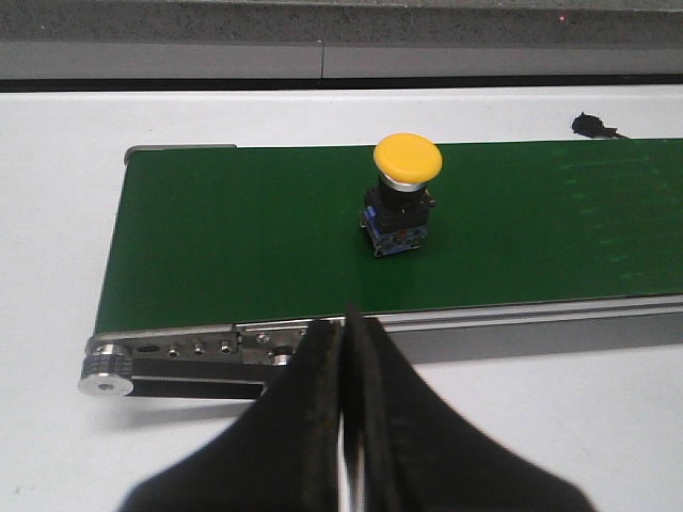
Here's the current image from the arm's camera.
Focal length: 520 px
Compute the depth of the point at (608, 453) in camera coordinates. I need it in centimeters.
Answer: 34
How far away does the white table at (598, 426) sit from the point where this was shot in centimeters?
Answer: 35
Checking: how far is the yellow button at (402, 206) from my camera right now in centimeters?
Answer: 30
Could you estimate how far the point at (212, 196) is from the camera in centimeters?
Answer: 36
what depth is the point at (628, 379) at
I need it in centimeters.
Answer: 37
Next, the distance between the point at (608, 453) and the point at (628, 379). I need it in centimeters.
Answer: 6
